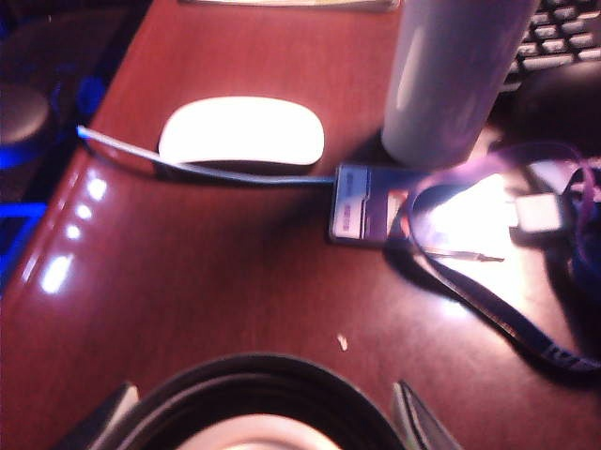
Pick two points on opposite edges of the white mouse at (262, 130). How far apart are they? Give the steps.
Physical size ≈ 11.4 cm
Edge pixels: (163, 128), (323, 132)
Size in the image = √((323 - 163)² + (132 - 128)²) = 160 px
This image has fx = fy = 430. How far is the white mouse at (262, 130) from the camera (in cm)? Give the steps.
Depth = focal length × physical size / size in the image = 430 × 11.4 / 160 = 30.6 cm
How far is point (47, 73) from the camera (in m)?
0.801
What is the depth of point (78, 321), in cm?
22.6
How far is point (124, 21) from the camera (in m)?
0.888
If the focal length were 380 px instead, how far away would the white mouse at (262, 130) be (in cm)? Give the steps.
Depth = focal length × physical size / size in the image = 380 × 11.4 / 160 = 27.1 cm
